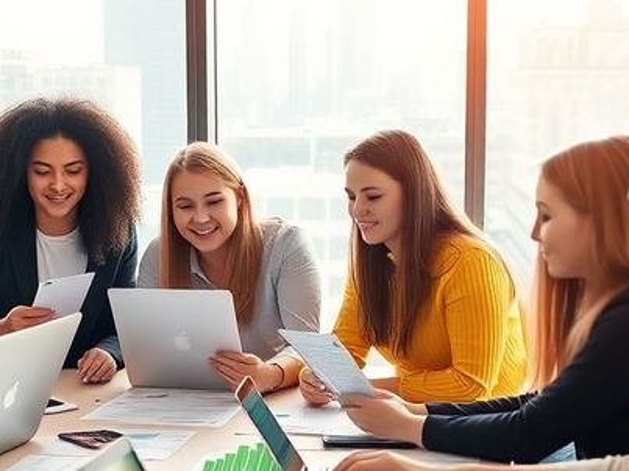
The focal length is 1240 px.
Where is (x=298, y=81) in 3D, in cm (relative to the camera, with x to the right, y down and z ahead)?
(-6, -55, 454)

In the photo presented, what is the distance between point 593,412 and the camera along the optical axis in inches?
83.2

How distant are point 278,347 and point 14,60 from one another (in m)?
2.14

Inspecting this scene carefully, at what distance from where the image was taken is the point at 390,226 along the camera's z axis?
122 inches

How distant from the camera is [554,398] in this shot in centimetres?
212

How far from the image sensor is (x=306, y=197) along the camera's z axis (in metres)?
4.58

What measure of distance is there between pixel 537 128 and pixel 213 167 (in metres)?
1.51

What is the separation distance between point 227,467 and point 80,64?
2.92m

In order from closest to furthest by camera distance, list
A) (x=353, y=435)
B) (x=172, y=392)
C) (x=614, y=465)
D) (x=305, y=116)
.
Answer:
(x=614, y=465), (x=353, y=435), (x=172, y=392), (x=305, y=116)

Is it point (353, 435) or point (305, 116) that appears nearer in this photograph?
point (353, 435)

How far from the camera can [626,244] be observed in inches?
84.7

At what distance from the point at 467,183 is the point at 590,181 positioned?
87.7 inches

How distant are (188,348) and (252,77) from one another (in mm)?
1934

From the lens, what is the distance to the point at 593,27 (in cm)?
429

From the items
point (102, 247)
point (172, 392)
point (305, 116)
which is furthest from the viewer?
point (305, 116)

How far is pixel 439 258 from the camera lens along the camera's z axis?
10.0ft

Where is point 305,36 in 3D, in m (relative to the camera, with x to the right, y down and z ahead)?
(-0.04, -0.71, 4.51)

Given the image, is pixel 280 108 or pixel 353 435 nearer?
pixel 353 435

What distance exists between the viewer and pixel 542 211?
2.29m

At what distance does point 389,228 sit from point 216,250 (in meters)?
0.50

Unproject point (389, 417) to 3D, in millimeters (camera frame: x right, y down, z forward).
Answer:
(136, 335, 2317)

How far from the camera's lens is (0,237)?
11.5ft

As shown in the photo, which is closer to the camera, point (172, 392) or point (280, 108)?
point (172, 392)
